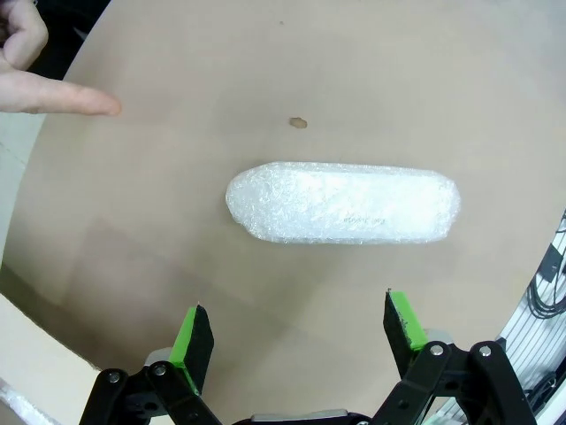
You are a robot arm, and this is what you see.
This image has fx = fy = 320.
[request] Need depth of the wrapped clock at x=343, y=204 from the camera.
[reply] Roughly 21.4 cm from the viewpoint.
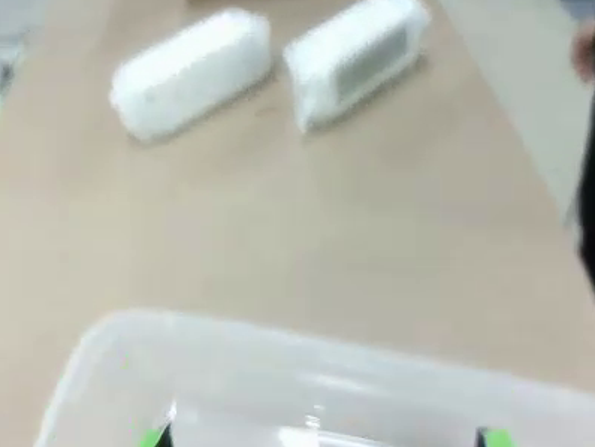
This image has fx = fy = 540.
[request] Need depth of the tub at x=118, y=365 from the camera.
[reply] Roughly 32.8 cm from the viewpoint.
